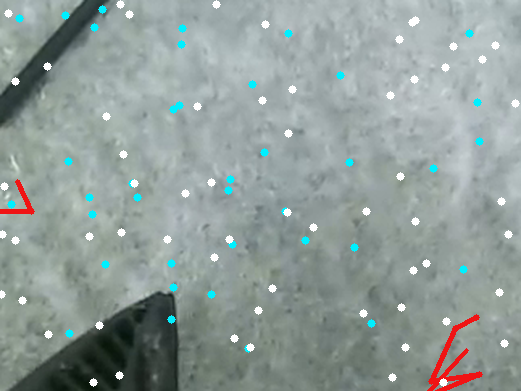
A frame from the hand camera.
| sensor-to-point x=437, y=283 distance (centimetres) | 17.7 |
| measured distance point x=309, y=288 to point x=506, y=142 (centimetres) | 7.0 |
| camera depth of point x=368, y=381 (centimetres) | 16.5 |
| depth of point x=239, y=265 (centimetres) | 15.6 |
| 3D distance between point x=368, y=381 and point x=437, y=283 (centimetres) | 3.0 |
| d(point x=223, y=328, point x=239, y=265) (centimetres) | 1.4 |
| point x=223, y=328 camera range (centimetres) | 15.3 |
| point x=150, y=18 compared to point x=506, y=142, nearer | point x=150, y=18 |
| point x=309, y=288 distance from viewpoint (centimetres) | 16.2 |
